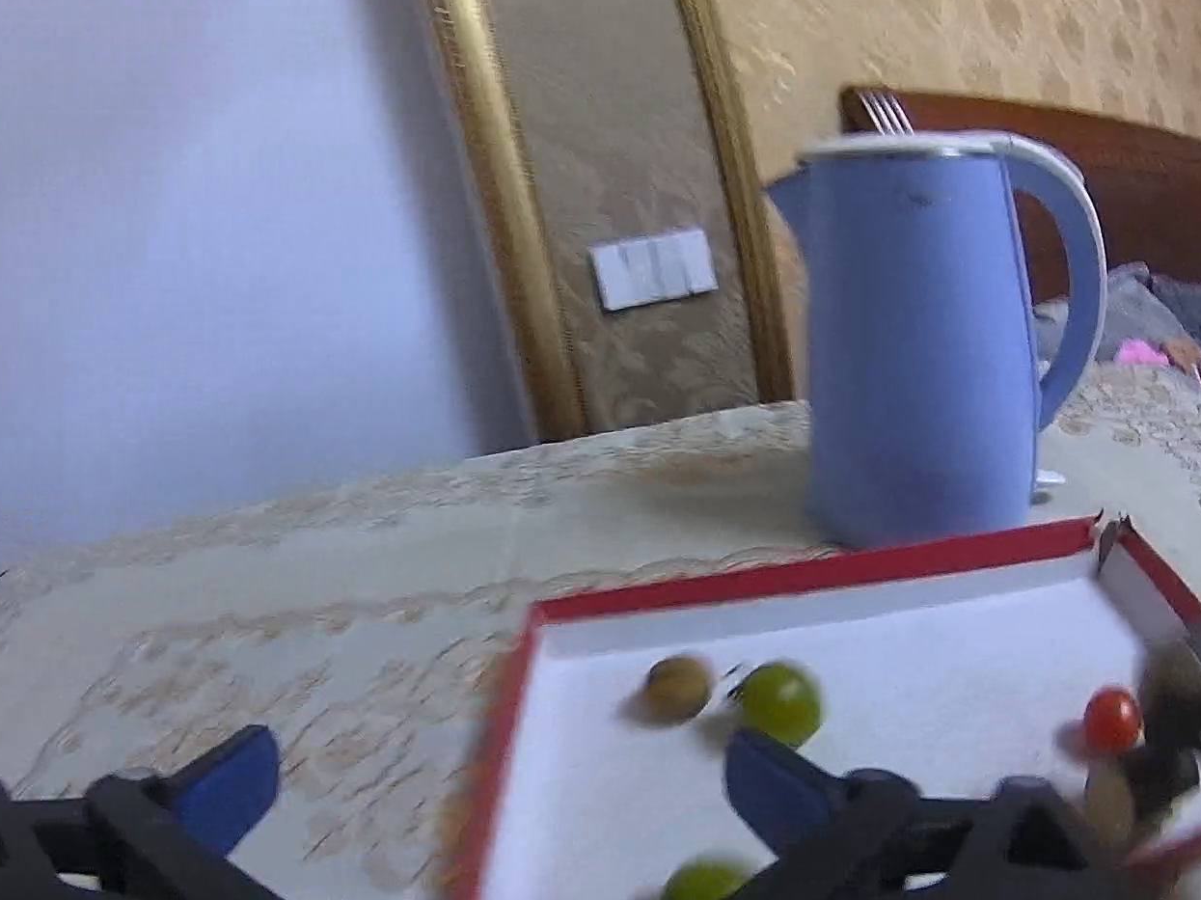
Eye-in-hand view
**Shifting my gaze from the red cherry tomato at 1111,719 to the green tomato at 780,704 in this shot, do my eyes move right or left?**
left

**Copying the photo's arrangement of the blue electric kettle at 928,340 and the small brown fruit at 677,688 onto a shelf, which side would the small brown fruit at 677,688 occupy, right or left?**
left

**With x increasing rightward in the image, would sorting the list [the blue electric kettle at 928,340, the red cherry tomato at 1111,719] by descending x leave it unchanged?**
no

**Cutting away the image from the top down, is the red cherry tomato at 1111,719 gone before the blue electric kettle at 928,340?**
no

